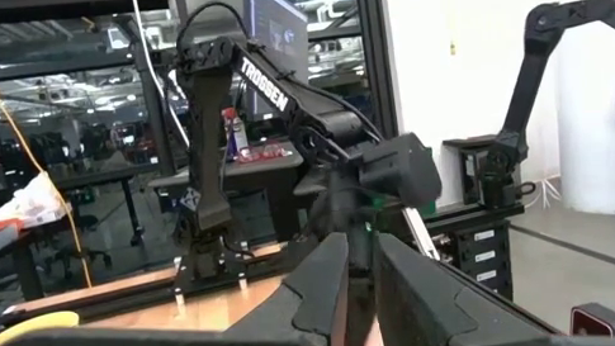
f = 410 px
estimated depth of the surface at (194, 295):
0.71 meters
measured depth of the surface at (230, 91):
0.63 meters
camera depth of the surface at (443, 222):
0.81 meters
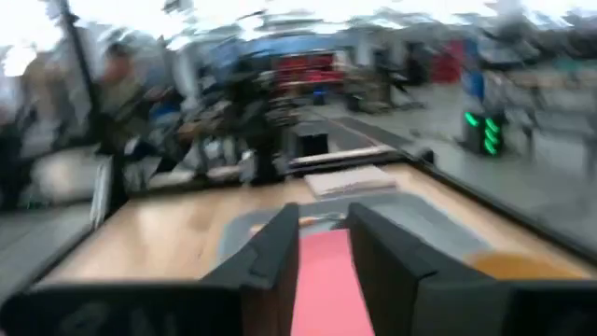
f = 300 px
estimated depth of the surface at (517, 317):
0.04 meters
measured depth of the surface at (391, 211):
0.55 meters
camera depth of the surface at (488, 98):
3.66 meters
